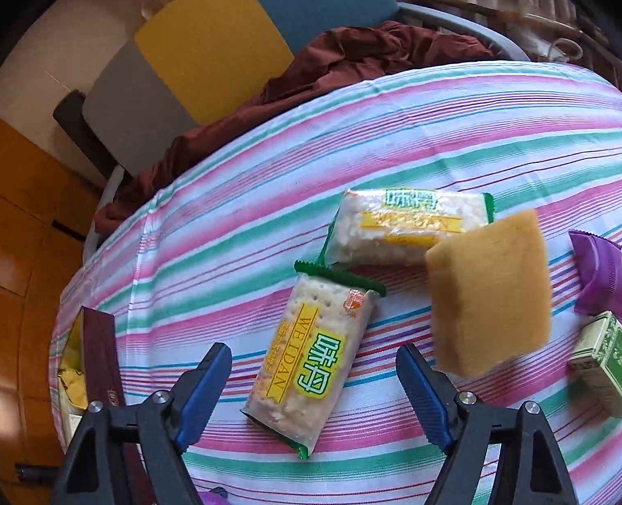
I need to know: is the surface at (x=287, y=401) over 30 cm from the camera?
A) No
B) Yes
Answer: A) No
Tell me the distance between the camera and the surface at (x=212, y=398).
A) 8.2 cm
B) 15.9 cm
Answer: A) 8.2 cm
In terms of distance from the camera, does the surface at (x=235, y=103) exceed the surface at (x=268, y=217)?
A) Yes
B) No
Answer: A) Yes
Measure how far the surface at (x=379, y=206) and the surface at (x=312, y=132) are from each other.
A) 3.3 cm
B) 28.3 cm
C) 6.7 cm
D) 13.8 cm
Answer: D) 13.8 cm
Tell me the distance from the viewpoint to the surface at (x=312, y=132).
A) 23.4 cm
B) 10.5 cm
C) 15.7 cm
Answer: A) 23.4 cm
